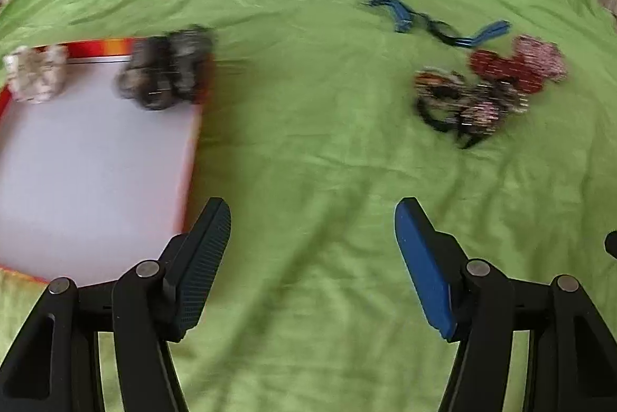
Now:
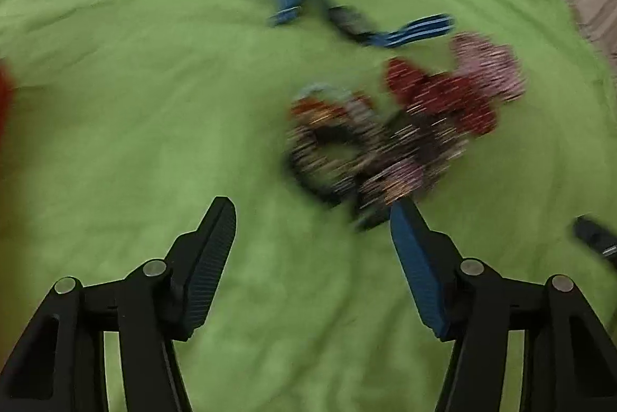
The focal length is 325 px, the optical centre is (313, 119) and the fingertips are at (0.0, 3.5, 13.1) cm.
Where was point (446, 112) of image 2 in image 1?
[510, 78]
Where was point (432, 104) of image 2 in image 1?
[500, 73]
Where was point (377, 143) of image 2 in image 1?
[469, 94]
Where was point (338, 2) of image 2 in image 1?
[434, 18]
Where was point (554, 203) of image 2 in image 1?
[597, 151]
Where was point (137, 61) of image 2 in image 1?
[312, 48]
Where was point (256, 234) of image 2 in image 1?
[400, 143]
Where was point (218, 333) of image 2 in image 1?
[381, 196]
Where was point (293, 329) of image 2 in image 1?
[426, 196]
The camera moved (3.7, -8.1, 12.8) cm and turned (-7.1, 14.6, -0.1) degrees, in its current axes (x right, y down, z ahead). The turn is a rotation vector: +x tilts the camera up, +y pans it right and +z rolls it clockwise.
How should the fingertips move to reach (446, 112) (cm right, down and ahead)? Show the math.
Match in image 1: (510, 78)
Lens distortion: too large to triangulate
Depth by eye ≈ 21.4 cm
Right of the camera ≈ 9.3 cm
Down from the camera ≈ -0.4 cm
From the fingertips = (right, down, depth) - fingertips = (9.3, -0.4, 21.4) - (0.0, 3.5, 13.1) = (9.3, -3.9, 8.3) cm
Between the fingers? no
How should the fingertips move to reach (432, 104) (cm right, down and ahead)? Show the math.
Match in image 1: (500, 73)
Lens distortion: too large to triangulate
Depth by eye ≈ 21.1 cm
Right of the camera ≈ 8.0 cm
Down from the camera ≈ -1.0 cm
From the fingertips = (right, down, depth) - fingertips = (8.0, -1.0, 21.1) - (0.0, 3.5, 13.1) = (8.0, -4.5, 8.0) cm
Between the fingers? no
